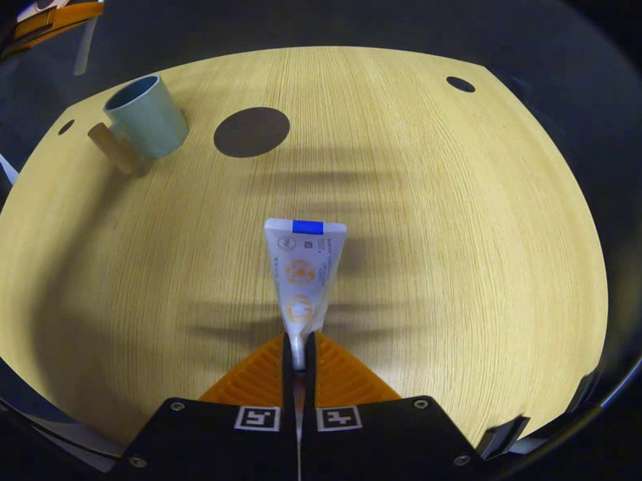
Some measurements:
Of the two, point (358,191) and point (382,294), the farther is point (358,191).
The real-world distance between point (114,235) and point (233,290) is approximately 18cm.
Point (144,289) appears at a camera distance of 21cm.
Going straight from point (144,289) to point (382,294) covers 22cm.
